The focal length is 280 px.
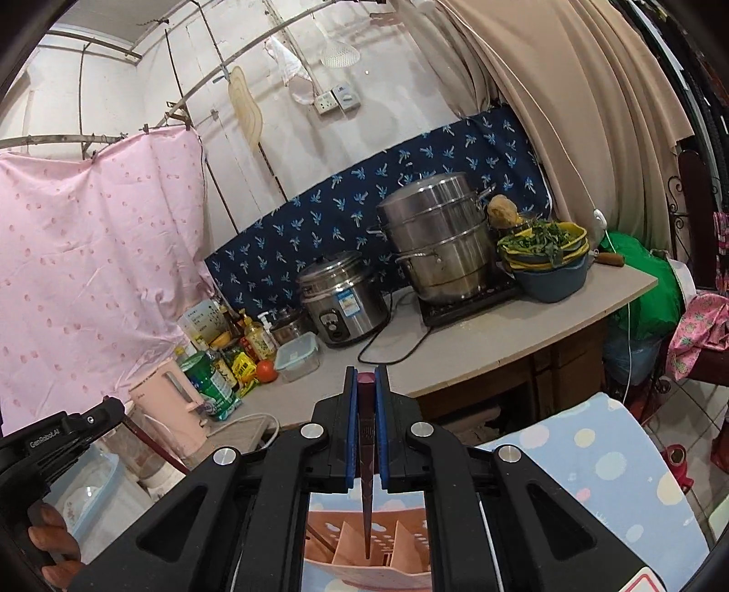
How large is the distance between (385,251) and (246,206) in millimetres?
666

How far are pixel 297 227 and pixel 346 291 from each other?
1.321 feet

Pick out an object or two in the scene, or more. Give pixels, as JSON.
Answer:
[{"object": "caddy", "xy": [365, 551]}]

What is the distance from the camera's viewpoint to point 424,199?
628 millimetres

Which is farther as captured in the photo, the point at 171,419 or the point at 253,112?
the point at 253,112

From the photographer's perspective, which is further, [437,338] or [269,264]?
[269,264]

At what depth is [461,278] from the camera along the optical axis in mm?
696

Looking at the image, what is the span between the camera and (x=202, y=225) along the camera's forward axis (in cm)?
110.8

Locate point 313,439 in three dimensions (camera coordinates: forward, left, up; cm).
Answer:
(7.1, 1.5, -3.7)

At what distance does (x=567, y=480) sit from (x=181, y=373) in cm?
83.5

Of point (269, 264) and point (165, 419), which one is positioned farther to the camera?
point (269, 264)

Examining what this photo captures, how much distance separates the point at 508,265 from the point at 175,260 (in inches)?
46.58

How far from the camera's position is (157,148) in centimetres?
81.7

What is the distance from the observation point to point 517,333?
56.1cm

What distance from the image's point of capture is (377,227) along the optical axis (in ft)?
3.369

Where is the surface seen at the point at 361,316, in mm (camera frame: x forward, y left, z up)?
(857, 15, -31)

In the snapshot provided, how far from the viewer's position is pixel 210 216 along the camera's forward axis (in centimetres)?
116.4

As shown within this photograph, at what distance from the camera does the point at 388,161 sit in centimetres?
92.9
